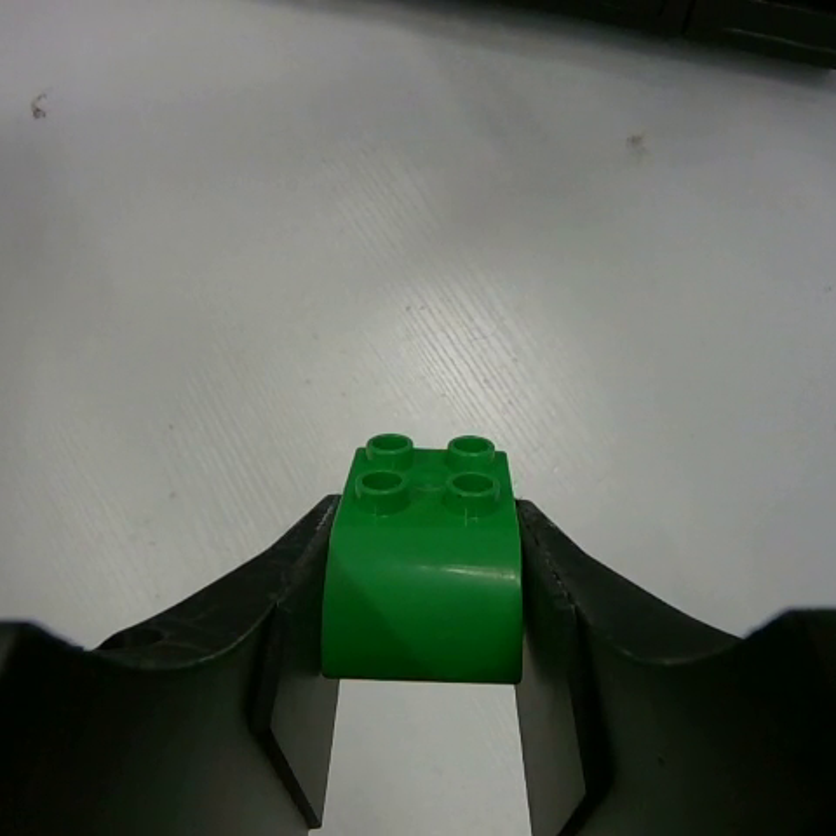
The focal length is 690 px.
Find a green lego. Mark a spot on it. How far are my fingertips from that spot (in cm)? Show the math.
Where the fingertips would meet: pixel (426, 511), depth ≈ 14.9 cm
Green lego: pixel (422, 587), depth ≈ 10.9 cm
Forward = object depth - fingertip depth = 10.9 - 14.9 = -4.0 cm
Right of the fingertips ≈ -0.1 cm
Down from the fingertips ≈ 0.7 cm
Distance = √(forward² + right² + down²) = √((-4.0)² + (-0.1)² + 0.7²) = 4.1 cm
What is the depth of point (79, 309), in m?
0.36
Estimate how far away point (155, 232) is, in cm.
38.1
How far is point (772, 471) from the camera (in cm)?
36.2
